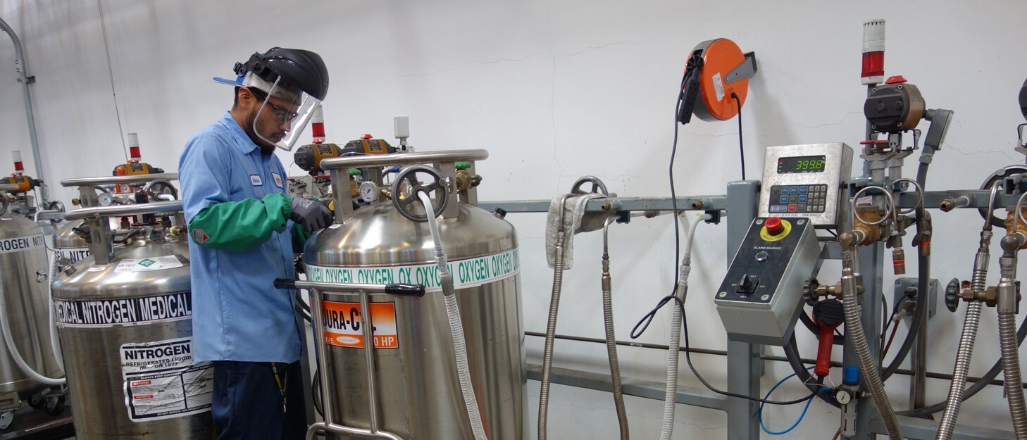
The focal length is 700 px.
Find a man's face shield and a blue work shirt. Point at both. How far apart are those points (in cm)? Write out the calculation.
Man's face shield: pixel (282, 114), depth ~ 218.4 cm
Blue work shirt: pixel (232, 274), depth ~ 207.5 cm
Difference in the image plane ~ 50.2 cm
Depth difference = 218.4 - 207.5 = 10.9 cm
Distance = sqrt(difference in the image plane**2 + depth difference**2) = sqrt(50.2**2 + 10.9**2) = 51.4 cm
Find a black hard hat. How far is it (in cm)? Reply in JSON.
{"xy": [289, 70], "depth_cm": 206.7}
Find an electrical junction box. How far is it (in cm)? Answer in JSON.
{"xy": [767, 280], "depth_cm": 153.4}
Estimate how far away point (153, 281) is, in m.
2.234
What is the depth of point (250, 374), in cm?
209.1
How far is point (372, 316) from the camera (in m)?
1.853
